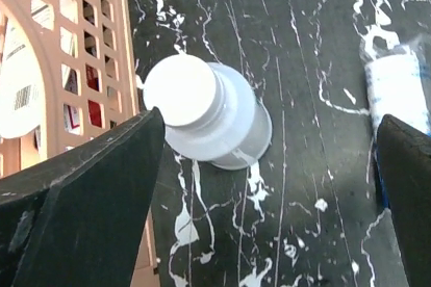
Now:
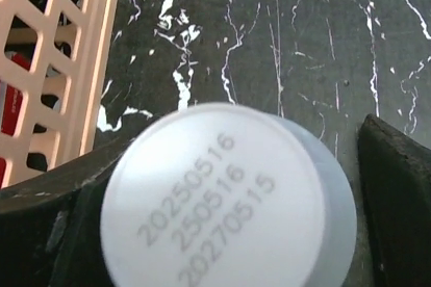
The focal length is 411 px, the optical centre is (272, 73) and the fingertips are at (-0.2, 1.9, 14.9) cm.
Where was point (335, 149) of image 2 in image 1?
[277, 65]
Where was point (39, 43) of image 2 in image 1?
[97, 43]
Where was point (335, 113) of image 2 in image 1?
[274, 46]
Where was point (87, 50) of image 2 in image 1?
[120, 43]
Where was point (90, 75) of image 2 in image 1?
[125, 57]
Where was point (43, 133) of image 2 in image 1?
[111, 92]
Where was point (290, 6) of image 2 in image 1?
out of view
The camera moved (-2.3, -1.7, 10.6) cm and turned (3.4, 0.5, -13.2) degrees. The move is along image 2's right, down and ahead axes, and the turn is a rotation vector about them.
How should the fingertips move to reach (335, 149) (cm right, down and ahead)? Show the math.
Match in image 1: (277, 65)
Lens distortion: small
Corrected for the turn = (277, 65) rotated by (-3.4, -0.5, 13.2) degrees = (272, 90)
Disparity in x = 272 - 335 = -63 px
Pixels from centre = 272 - 272 = 0 px
Depth = (focal length * move right - pixels from centre * move ahead) / disparity = (411 * (-2.3) - 0 * 10.6) / (-63) = (-945.3 - 0) / (-63) = -945.3 / (-63) = 15.0 cm
Right of the camera = (x - centre x) * depth / focal length = (335 - 272) * 15.0 / 411 = 2.3 cm
Down from the camera = (y - centre y) * depth / focal length = (149 - 73) * 15.0 / 411 = 2.8 cm
From the fingertips = (right, down, depth) - fingertips = (2.3, 2.8, 15.0) - (-0.2, 1.9, 14.9) = (2.5, 0.9, 0.1) cm
Would the fingertips close on that exact spot? maybe
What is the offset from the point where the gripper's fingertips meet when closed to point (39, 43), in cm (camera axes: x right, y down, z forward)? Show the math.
Match in image 1: (97, 43)
Lens distortion: small
Corrected for the turn = (97, 43) rotated by (-3.4, -0.5, 13.2) degrees = (102, 28)
Disparity in x = 102 - 39 = 63 px
Pixels from centre = 102 - 272 = -170 px
Depth = (focal length * move right - pixels from centre * move ahead) / disparity = (411 * (-2.3) - (-170) * 10.6) / 63 = (-945.3 - (-1802)) / 63 = 856.7 / 63 = 13.6 cm
Right of the camera = (x - centre x) * depth / focal length = (39 - 272) * 13.6 / 411 = -7.7 cm
Down from the camera = (y - centre y) * depth / focal length = (43 - 73) * 13.6 / 411 = -1.0 cm
From the fingertips = (right, down, depth) - fingertips = (-7.7, -1.0, 13.6) - (-0.2, 1.9, 14.9) = (-7.5, -2.9, -1.3) cm
Would the fingertips close on that exact spot? no
